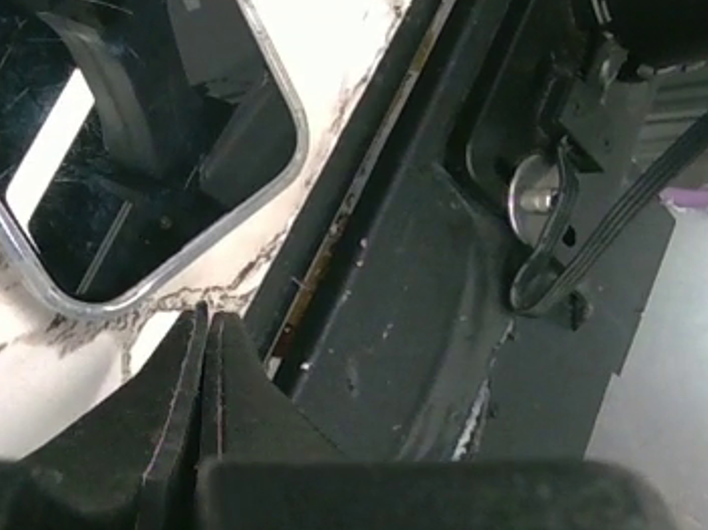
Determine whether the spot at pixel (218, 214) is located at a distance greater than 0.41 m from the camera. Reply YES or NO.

NO

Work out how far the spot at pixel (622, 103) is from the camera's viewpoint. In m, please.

0.275 m

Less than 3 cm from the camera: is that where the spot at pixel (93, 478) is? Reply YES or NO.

NO

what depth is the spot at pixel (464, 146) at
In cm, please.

23.1 cm

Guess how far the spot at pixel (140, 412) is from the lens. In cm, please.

9.3 cm

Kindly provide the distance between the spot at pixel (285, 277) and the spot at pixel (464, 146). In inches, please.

2.7 in

